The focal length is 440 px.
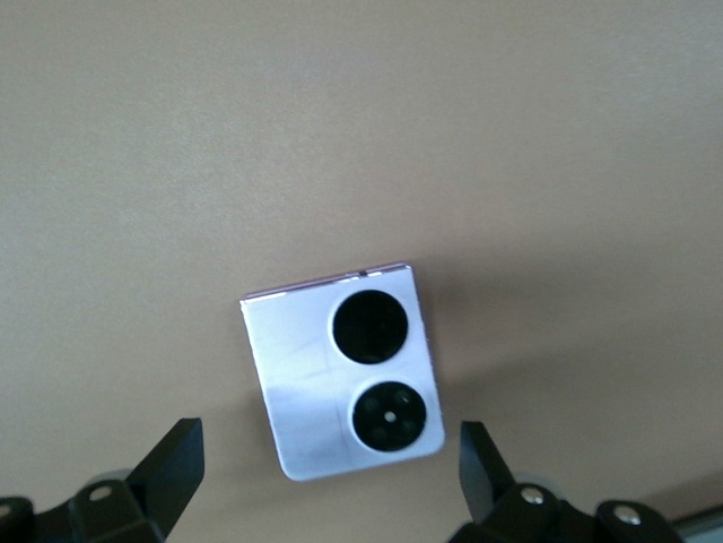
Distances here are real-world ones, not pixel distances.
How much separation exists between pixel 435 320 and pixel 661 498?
14.3cm

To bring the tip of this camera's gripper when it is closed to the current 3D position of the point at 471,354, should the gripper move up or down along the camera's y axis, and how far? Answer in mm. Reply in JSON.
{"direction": "up", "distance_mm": 22}

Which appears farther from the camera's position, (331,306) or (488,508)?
(331,306)

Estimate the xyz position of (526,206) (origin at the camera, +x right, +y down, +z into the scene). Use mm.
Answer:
(74, -31, 199)

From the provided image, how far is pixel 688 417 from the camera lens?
0.686ft

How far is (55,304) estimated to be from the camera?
0.660ft

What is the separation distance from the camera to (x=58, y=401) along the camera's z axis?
0.673 feet

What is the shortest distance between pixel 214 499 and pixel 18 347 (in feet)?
0.382

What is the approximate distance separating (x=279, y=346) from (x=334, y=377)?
27 mm

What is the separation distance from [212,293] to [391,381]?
91 millimetres

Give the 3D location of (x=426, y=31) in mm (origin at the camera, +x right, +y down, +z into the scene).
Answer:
(27, -107, 192)

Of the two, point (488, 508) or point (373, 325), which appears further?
point (373, 325)

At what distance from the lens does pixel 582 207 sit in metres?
0.200

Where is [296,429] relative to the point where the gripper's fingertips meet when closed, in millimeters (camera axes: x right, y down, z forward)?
(-19, 8, 26)

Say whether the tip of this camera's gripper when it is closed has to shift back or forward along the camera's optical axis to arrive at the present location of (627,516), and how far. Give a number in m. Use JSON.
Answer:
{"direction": "back", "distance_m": 0.069}

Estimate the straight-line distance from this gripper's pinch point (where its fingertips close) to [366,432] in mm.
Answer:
31

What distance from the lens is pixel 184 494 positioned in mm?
134

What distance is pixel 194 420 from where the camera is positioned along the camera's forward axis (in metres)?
0.146

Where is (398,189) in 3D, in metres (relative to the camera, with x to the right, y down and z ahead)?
(0.015, -0.038, 0.198)

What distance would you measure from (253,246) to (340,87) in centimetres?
8.1

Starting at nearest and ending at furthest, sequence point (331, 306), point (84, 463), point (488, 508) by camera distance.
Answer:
point (488, 508) → point (331, 306) → point (84, 463)

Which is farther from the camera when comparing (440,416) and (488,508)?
(440,416)

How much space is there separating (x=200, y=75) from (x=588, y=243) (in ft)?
0.628

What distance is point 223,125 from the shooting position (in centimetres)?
19.5

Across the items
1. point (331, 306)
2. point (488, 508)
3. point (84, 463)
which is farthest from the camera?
point (84, 463)

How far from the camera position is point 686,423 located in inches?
8.24

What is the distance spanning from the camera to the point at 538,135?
197 millimetres
